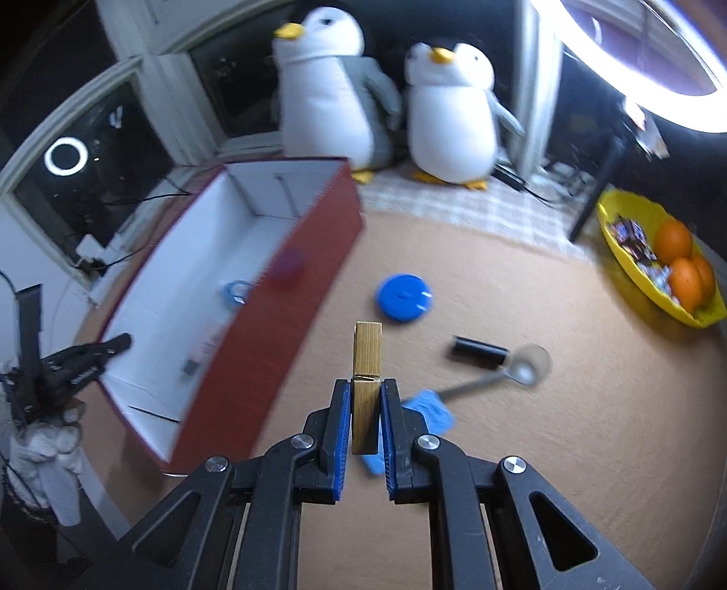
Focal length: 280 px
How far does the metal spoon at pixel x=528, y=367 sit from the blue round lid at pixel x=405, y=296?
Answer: About 13.7 centimeters apart.
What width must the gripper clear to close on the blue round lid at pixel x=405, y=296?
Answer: About 5.1 centimeters across.
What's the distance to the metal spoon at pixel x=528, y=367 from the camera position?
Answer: Maybe 22.4 centimeters.
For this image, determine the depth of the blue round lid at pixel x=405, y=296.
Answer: Depth: 26.6 centimeters.
